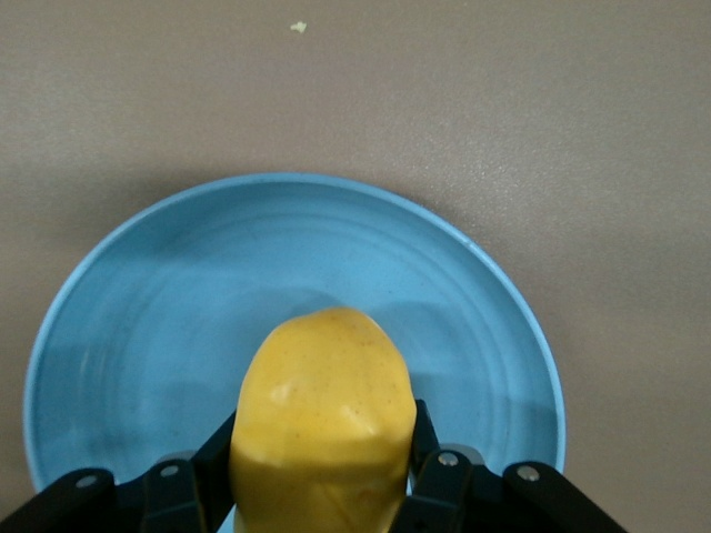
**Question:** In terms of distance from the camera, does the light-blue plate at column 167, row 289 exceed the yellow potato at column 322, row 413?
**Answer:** Yes

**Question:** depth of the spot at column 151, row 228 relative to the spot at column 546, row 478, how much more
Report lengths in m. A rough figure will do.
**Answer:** 0.04 m

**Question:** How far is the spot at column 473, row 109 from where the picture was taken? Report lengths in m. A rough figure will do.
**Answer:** 0.15 m

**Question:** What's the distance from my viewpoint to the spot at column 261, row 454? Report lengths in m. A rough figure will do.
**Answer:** 0.12 m

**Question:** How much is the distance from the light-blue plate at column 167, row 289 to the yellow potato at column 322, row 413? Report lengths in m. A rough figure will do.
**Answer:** 0.08 m

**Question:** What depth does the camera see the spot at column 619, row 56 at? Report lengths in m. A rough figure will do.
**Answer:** 0.15 m

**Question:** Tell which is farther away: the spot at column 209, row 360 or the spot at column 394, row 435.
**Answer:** The spot at column 209, row 360

